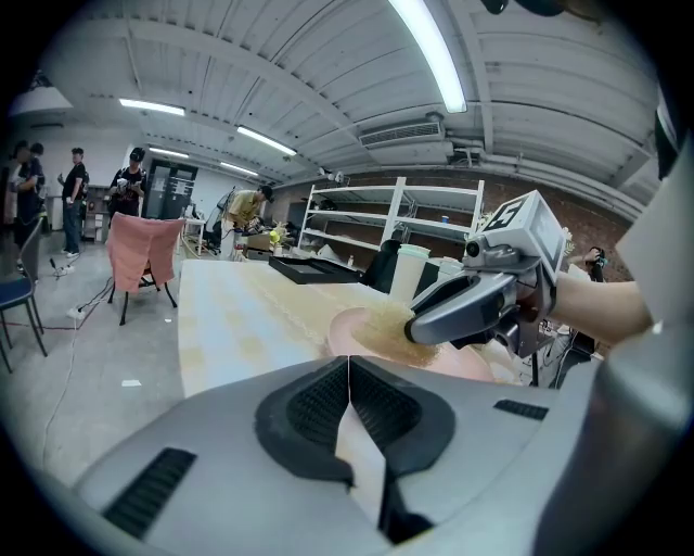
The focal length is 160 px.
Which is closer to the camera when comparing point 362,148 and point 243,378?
point 243,378

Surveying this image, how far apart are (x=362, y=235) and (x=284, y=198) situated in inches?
133.47

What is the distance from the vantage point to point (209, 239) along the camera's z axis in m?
3.410

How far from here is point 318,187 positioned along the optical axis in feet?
12.420

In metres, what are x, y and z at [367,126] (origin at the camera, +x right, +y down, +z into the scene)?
(0.329, -2.401, 2.079)

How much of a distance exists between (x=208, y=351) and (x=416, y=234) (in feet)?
8.620

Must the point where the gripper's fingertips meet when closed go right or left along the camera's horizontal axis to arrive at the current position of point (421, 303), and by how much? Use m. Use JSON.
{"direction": "right", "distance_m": 0.070}

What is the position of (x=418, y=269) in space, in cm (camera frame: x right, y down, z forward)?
(20.1, -1.8, 44.0)

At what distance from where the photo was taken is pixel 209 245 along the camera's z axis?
3424mm

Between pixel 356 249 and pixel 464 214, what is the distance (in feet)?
5.953

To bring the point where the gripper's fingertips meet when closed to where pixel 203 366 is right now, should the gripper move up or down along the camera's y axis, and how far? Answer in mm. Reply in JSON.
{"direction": "down", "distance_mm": 38}

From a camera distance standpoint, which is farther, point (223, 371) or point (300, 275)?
point (300, 275)

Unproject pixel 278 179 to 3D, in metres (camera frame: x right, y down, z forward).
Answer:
(-2.277, -3.215, 4.779)

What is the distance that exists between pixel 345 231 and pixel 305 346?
10.502ft

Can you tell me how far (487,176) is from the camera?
168.5cm

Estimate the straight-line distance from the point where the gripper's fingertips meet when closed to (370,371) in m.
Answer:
0.024

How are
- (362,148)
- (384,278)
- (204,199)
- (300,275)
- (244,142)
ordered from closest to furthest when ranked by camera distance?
1. (300,275)
2. (384,278)
3. (362,148)
4. (244,142)
5. (204,199)

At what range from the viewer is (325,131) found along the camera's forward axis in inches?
93.37

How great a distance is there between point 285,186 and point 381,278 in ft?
16.379

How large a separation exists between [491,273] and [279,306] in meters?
0.327

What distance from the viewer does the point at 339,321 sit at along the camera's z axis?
255mm

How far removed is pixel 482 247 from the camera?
0.146 meters

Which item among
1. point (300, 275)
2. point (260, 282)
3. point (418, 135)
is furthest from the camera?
point (418, 135)

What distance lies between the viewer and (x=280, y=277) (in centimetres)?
48.2

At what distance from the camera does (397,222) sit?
203.2cm

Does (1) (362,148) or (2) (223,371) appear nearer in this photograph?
(2) (223,371)

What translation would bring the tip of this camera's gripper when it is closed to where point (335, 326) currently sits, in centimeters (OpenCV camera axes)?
(-2.4, 2.0, 12.4)
